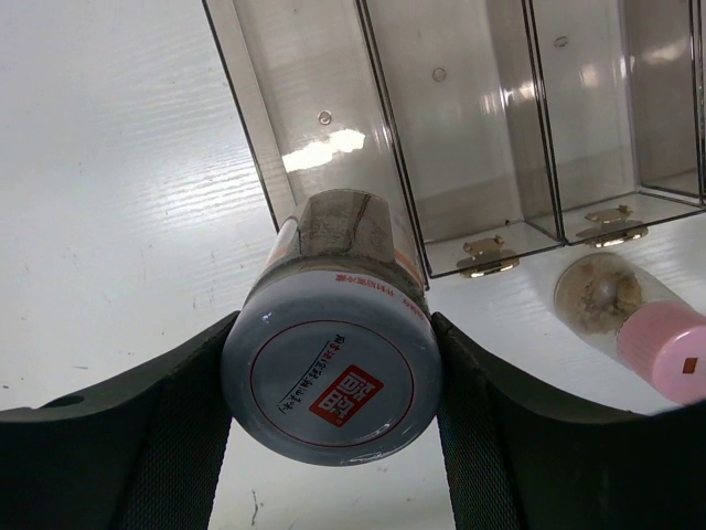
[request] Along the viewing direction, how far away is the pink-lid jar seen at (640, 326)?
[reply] Close to 23.6 cm.
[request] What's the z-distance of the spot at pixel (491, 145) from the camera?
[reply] 29.2 cm, roughly.
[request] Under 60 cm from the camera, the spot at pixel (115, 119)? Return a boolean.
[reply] True
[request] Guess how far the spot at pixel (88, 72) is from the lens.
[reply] Roughly 28.6 cm.
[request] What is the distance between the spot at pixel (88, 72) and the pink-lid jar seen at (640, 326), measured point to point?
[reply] Around 37.5 cm, point to point.
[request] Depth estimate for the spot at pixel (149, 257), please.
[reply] Close to 32.3 cm.
